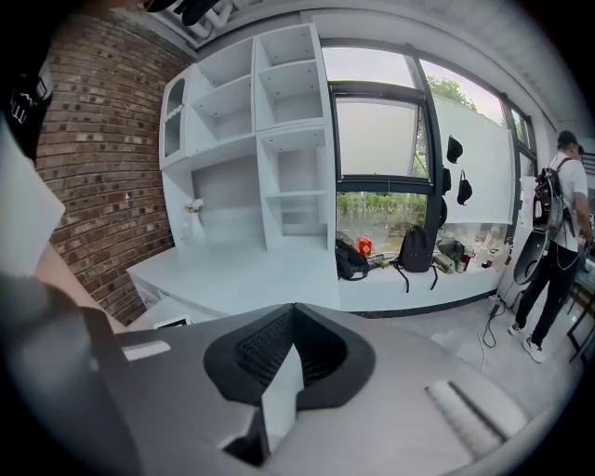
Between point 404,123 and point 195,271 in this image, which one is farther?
point 404,123

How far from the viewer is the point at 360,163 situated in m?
1.047

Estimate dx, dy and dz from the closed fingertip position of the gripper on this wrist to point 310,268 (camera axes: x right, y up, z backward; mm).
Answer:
(57, -57, -361)

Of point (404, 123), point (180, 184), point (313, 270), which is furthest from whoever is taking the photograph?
point (404, 123)

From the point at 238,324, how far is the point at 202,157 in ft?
2.848

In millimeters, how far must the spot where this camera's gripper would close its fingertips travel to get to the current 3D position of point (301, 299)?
243

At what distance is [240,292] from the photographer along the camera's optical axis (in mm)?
362

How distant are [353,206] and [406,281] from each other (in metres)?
0.761

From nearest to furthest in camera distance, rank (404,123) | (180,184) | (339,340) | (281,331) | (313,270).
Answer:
(339,340) → (281,331) → (313,270) → (180,184) → (404,123)

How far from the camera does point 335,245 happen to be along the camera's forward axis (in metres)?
0.559

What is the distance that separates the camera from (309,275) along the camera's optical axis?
42.6 cm

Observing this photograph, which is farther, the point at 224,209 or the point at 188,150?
the point at 224,209

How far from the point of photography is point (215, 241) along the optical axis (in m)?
0.839

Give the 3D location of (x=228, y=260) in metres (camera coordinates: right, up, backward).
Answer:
(-0.289, -0.106, -0.558)

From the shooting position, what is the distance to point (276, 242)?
69.5 cm

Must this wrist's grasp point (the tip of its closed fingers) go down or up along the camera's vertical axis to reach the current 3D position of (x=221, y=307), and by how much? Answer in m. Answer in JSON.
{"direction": "down", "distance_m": 0.125}

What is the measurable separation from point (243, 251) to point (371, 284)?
871 mm

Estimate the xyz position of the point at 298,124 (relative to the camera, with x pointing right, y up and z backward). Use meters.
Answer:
(0.010, 0.416, -0.441)

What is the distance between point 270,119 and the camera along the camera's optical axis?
56.9 cm

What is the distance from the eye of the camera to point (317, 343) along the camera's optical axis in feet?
0.250

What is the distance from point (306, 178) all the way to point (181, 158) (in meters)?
0.708

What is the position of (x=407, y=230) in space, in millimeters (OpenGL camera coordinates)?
(961, 49, -1025)

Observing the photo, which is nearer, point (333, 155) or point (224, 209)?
point (333, 155)

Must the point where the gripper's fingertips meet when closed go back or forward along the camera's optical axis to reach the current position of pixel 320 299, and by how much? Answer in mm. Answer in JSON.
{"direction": "forward", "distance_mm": 215}

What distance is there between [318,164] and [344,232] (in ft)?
2.478

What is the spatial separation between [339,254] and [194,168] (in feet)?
4.043

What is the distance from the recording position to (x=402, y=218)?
1.124 meters
